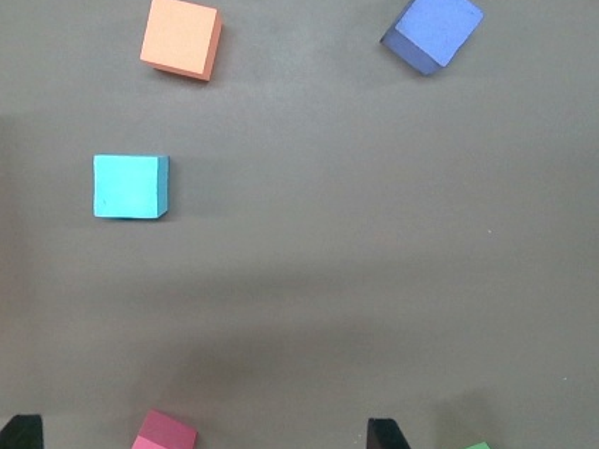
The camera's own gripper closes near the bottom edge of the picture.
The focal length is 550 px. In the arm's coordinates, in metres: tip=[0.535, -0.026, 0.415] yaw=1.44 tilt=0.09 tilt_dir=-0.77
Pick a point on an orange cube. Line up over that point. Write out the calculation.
Orange cube: at (183, 29)
Spot straight below the gripper: (253, 218)
Error right in the image ~ -0.060 m
Error up in the image ~ 0.185 m
Image right, in the arm's axes = (cos(yaw), sin(yaw)) = (cos(1.44), sin(1.44)) = (0.130, 0.991)
Image up, in the arm's axes = (-sin(yaw), cos(yaw)) = (-0.991, 0.130)
Move = error right * image right + error up * image up = -0.060 * (0.130, 0.991) + 0.185 * (-0.991, 0.130) = (-0.191, -0.035) m
Goal = tip + move = (0.535, -0.026) + (-0.191, -0.035) = (0.344, -0.061) m
Length of the move = sqrt((-0.191)**2 + (-0.035)**2) = 0.194 m
Lined up before the move (within 0.02 m)? 0.194 >= 0.02, so no
